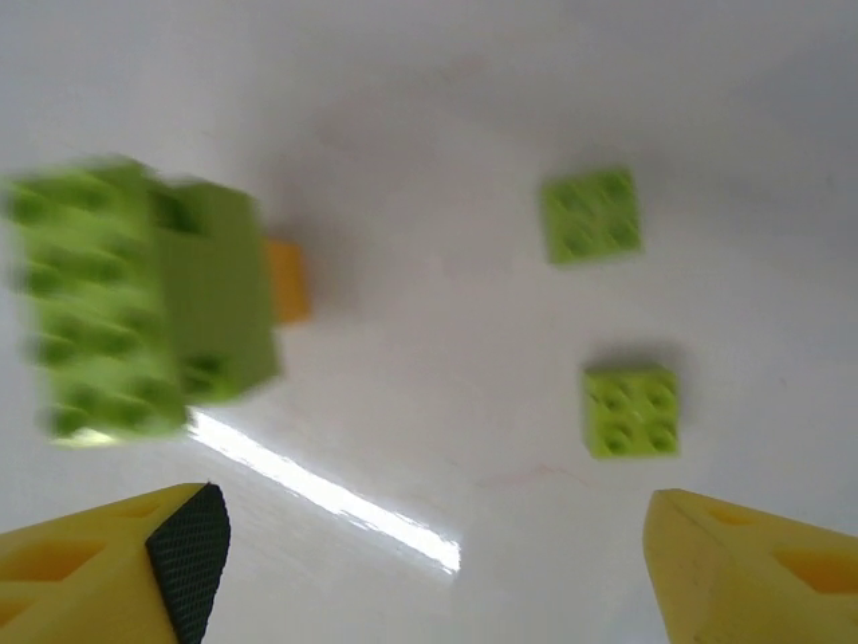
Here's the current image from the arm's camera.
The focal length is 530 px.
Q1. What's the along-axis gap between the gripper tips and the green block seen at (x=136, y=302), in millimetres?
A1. It's 37 millimetres.

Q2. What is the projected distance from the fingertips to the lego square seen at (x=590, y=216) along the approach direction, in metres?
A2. 0.116 metres in the pointing direction.

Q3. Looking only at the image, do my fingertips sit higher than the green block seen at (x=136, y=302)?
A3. No.

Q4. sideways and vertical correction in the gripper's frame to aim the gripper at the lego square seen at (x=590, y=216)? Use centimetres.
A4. The gripper should go 5.6 centimetres to the right and 2.1 centimetres up.

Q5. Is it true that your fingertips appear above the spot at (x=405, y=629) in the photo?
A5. Yes.

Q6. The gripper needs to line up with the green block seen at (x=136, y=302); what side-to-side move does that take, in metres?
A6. Something like 0.066 metres to the left.

